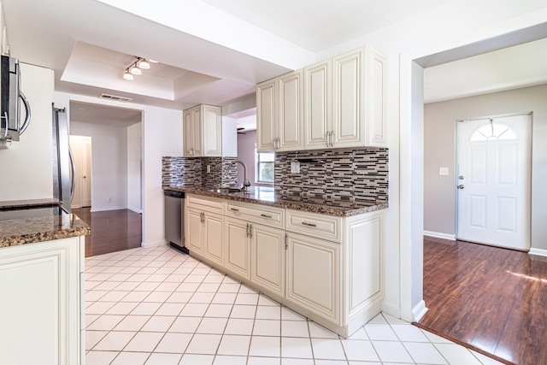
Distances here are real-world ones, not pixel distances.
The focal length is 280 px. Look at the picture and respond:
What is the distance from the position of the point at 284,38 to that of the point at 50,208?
2.27 metres

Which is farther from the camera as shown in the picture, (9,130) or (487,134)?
(487,134)

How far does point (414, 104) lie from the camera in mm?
2152

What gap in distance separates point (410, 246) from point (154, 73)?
3482 mm

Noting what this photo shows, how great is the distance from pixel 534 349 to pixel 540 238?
9.02 feet

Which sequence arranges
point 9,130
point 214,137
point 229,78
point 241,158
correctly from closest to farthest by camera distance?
1. point 9,130
2. point 229,78
3. point 214,137
4. point 241,158

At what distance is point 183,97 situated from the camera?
3.68 m

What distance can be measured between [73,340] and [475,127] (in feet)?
17.5

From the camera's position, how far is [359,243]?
1991mm

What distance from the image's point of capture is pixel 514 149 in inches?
156

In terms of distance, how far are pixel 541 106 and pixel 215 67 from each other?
4295 millimetres

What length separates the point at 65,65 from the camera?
8.23 feet

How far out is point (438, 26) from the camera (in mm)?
1975

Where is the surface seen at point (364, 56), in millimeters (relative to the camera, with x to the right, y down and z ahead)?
(668, -922, 2023)

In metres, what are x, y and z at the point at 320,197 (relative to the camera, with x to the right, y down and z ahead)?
(0.45, 0.15, 2.64)

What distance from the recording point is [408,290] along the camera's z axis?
2.14 meters

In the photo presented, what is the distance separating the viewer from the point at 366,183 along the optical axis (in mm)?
2383

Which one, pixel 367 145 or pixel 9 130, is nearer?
pixel 9 130

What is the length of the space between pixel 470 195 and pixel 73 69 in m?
5.68

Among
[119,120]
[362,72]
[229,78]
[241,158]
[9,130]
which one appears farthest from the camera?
[241,158]

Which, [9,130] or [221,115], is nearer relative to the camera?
[9,130]

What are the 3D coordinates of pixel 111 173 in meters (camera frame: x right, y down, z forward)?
(-4.51, -0.26, 7.68)

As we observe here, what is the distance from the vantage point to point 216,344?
72.2 inches
